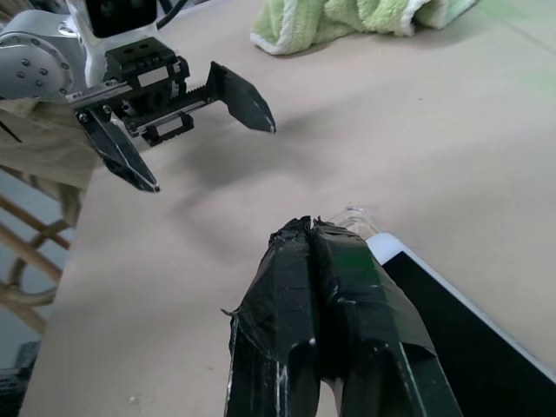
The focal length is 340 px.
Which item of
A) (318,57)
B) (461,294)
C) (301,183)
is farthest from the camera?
(318,57)

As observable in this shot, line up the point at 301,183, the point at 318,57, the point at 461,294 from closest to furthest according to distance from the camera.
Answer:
1. the point at 461,294
2. the point at 301,183
3. the point at 318,57

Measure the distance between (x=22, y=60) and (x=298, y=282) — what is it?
302 millimetres

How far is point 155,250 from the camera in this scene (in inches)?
9.36

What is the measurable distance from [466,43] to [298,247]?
29.6cm

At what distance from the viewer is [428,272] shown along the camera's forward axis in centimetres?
16.5

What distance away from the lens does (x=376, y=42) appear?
32.3 centimetres

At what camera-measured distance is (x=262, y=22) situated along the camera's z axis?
36.1 centimetres

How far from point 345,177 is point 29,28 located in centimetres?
26.1

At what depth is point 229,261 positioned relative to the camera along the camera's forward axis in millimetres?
214

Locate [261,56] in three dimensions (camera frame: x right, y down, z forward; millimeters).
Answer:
(-13, -164, 370)

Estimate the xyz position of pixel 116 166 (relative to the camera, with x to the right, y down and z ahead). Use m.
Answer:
(-0.093, -0.025, 0.202)

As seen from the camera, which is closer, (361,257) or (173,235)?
(361,257)

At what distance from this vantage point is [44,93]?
10.79 inches

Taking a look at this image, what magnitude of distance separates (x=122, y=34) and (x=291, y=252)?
0.623ft

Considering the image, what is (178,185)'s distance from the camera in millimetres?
273

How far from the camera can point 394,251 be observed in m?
0.177

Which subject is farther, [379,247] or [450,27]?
[450,27]

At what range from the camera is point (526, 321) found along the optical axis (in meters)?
0.145

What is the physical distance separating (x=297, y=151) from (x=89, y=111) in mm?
140

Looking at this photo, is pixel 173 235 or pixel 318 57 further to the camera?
pixel 318 57

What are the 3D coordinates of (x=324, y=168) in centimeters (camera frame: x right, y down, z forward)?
(3.5, -2.7, 23.9)

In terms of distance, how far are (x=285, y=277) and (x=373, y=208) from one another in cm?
15.2
